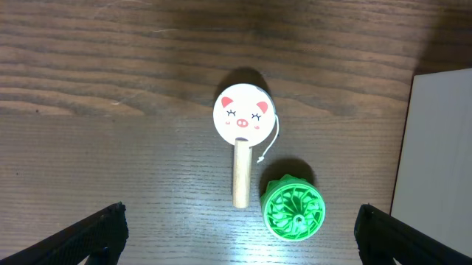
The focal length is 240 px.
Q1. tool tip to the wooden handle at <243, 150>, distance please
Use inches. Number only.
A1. 3.9

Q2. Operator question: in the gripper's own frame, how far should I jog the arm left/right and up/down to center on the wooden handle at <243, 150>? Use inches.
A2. 0.2 right, then 1.0 down

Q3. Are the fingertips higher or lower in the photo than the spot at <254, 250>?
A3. higher

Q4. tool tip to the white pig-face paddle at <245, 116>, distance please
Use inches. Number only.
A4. 4.1

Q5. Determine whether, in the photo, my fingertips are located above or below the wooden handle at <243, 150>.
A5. below

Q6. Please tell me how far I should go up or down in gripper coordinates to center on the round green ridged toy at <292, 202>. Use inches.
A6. 2.4 down

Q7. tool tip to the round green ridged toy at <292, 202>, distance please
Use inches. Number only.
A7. 4.2

